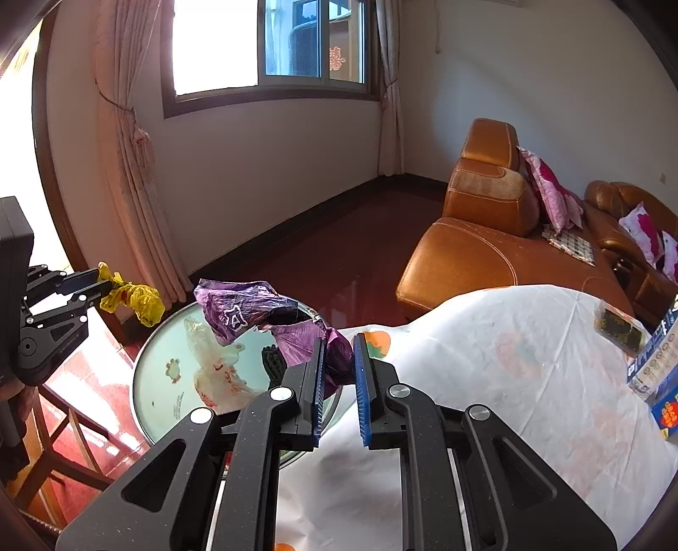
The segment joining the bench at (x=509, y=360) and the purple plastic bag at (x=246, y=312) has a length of 9.3 in.
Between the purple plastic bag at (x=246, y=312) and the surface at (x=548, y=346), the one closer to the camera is the purple plastic bag at (x=246, y=312).
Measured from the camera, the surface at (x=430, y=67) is 67.9 in away.
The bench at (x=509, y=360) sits 8.1 in from the camera.
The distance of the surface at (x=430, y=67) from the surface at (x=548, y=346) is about 103.1 in.
